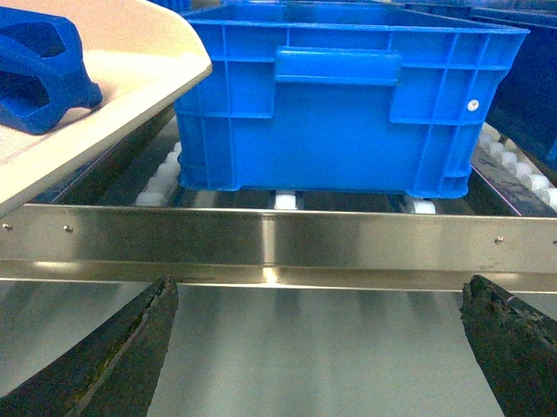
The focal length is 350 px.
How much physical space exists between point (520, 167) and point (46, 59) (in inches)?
19.44

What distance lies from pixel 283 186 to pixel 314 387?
37.5cm

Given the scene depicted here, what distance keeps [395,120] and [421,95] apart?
0.099 ft

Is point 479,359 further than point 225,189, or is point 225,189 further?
point 225,189

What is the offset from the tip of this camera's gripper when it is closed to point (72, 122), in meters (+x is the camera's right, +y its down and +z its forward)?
(-0.122, -0.073, 0.085)

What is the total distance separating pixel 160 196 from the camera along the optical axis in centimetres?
41.0

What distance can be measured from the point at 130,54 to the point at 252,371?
0.512m

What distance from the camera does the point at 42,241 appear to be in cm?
32.9

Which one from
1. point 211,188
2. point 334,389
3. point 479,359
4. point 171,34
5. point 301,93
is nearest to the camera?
point 479,359

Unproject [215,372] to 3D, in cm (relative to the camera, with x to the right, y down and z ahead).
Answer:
(-11.5, 26.4, 58.7)

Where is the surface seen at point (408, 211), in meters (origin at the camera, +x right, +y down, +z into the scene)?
(0.131, -0.005, 0.366)

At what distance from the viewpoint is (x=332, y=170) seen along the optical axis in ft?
1.174

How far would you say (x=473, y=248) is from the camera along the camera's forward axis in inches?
12.52

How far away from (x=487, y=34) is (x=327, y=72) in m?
0.133

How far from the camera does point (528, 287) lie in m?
0.327

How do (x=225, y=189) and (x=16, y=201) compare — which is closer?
(x=16, y=201)

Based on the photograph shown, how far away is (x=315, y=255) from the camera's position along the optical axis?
320 mm

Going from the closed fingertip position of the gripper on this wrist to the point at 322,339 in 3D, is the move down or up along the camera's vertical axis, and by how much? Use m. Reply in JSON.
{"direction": "down", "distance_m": 0.203}

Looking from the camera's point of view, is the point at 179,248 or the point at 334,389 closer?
the point at 179,248

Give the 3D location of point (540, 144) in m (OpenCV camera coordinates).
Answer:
(0.351, -0.098, 0.473)

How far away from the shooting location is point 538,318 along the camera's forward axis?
0.260ft

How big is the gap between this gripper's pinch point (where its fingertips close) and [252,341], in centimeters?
57.2

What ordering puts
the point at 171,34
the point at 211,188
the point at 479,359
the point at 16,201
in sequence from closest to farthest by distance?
the point at 479,359, the point at 16,201, the point at 171,34, the point at 211,188

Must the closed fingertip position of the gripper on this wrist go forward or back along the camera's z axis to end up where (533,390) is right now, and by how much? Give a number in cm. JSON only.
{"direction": "back", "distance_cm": 2.9}

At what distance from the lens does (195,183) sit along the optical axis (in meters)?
0.370

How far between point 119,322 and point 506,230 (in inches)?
13.17

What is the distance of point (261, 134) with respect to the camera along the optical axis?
1.107ft
